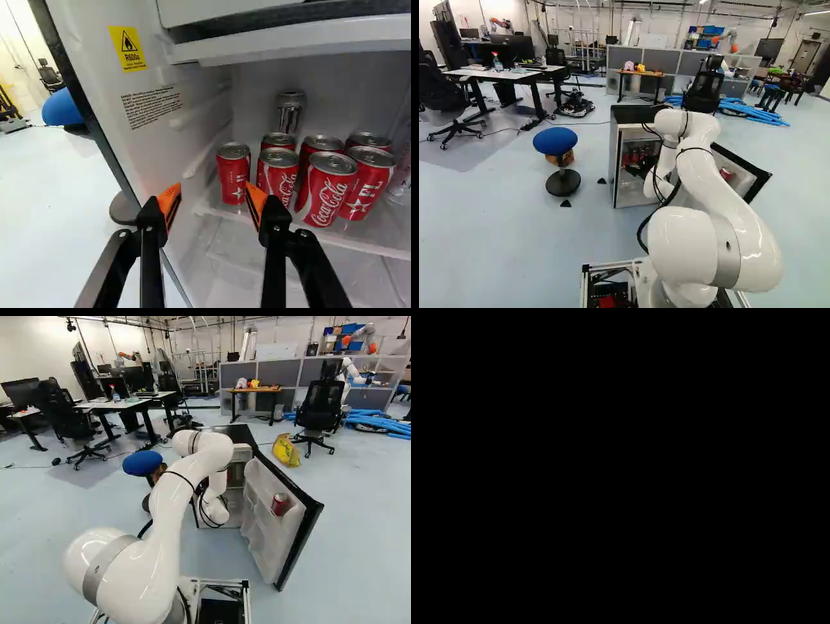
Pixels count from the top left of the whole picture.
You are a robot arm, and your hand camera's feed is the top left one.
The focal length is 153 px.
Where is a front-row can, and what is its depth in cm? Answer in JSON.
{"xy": [278, 175], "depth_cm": 20.6}
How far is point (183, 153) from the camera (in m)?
0.232
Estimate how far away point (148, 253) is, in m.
0.102
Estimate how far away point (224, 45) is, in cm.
14.6
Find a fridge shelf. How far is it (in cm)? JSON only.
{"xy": [347, 242], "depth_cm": 21.1}
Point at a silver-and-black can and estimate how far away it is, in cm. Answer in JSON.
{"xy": [291, 110], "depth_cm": 32.5}
